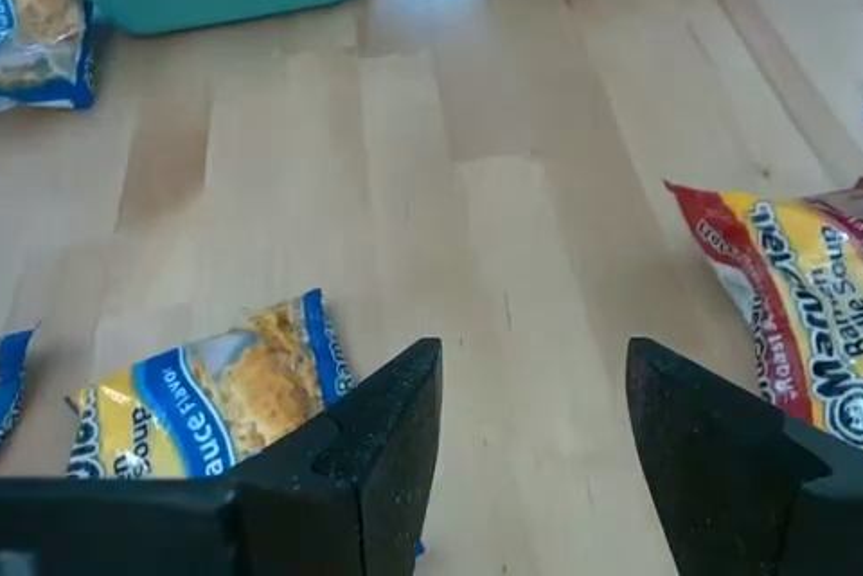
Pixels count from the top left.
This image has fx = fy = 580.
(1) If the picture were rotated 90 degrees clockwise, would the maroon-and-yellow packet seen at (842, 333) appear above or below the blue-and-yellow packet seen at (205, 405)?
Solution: Below.
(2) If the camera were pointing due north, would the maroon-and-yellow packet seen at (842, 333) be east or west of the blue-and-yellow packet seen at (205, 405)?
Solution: East.
